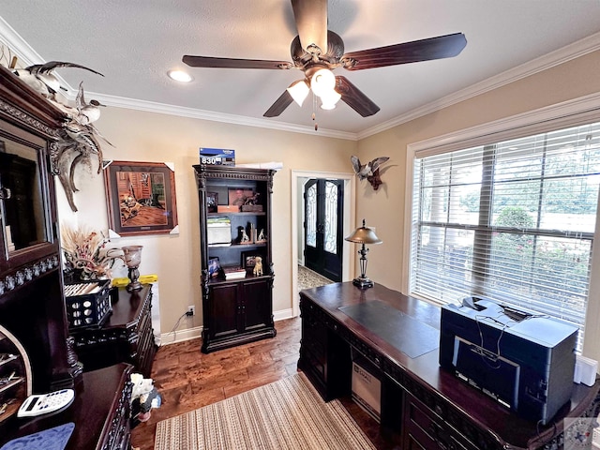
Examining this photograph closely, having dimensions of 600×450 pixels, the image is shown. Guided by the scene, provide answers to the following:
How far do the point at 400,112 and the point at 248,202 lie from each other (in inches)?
79.1

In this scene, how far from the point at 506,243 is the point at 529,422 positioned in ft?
5.05

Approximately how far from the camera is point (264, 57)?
1.70 metres

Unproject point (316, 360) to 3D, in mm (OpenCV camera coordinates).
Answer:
(139, 1145, 2059)

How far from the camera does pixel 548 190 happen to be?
1.78 metres

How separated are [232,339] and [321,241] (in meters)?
2.98

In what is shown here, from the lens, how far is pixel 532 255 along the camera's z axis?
1864 millimetres

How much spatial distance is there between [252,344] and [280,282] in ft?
2.76

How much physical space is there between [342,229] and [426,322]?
248cm

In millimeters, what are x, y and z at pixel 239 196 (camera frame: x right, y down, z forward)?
(-742, -351, 2988)

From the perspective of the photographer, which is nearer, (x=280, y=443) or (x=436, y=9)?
(x=436, y=9)

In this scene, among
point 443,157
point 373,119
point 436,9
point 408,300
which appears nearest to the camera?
point 436,9

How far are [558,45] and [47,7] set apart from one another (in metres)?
2.96

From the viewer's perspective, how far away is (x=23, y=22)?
135 centimetres

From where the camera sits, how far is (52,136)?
1003mm

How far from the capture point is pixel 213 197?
2.85 metres

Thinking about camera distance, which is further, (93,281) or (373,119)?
(373,119)

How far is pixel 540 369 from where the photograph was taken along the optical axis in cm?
86

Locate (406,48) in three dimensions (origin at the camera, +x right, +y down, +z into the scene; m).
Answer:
(0.48, -0.81, 1.11)

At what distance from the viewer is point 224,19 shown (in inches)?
52.6

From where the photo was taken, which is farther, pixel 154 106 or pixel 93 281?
pixel 154 106

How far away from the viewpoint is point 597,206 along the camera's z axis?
1.55 m

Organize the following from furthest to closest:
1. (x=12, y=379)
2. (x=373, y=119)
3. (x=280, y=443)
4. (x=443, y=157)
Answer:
(x=373, y=119), (x=443, y=157), (x=280, y=443), (x=12, y=379)
